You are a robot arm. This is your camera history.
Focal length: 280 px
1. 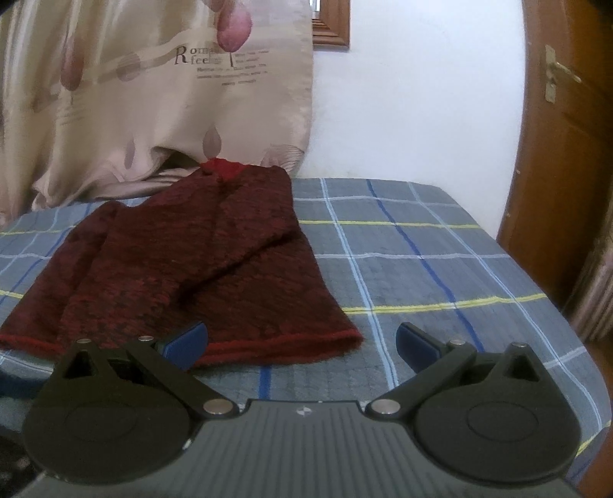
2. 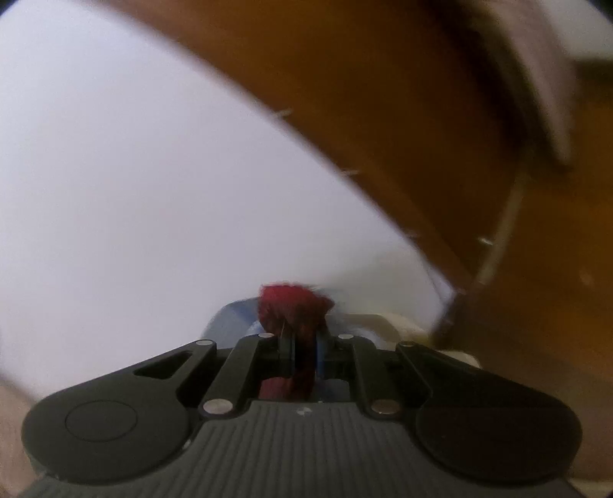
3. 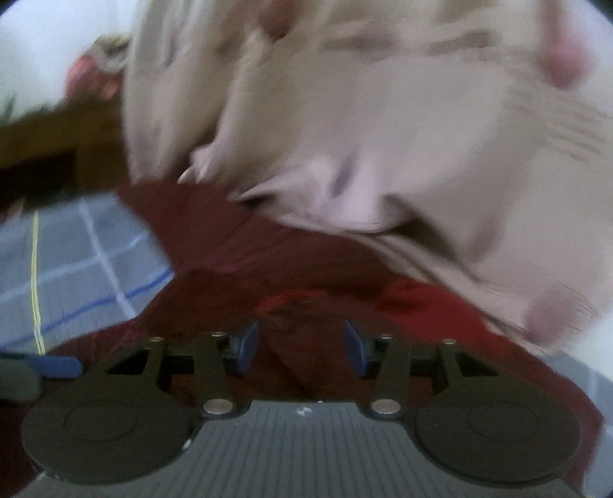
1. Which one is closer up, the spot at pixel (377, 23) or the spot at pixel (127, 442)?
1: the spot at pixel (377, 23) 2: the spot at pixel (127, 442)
2
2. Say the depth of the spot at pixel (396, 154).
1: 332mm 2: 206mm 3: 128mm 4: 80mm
1
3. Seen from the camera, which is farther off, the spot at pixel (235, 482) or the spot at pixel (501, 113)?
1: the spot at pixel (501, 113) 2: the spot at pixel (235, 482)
1
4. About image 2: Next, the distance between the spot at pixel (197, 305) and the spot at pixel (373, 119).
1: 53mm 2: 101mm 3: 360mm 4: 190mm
3
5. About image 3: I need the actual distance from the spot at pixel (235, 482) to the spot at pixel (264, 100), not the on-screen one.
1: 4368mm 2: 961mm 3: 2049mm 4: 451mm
4
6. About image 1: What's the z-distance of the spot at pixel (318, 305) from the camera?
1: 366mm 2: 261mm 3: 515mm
2
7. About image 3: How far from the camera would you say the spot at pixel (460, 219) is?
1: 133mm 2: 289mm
2
